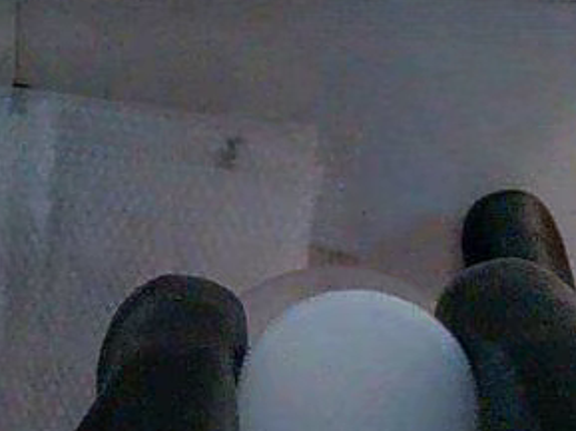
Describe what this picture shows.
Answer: A pale object with a rounded top sits between dark, rounded gripper fingers, above a dim grey surface with a lighter textured patch on the left.
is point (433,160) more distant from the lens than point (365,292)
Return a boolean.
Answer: true
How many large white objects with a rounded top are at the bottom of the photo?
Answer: One
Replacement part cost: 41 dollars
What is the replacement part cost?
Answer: 41 dollars
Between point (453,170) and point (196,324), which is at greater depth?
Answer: point (453,170)
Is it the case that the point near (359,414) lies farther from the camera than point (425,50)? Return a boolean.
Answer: false
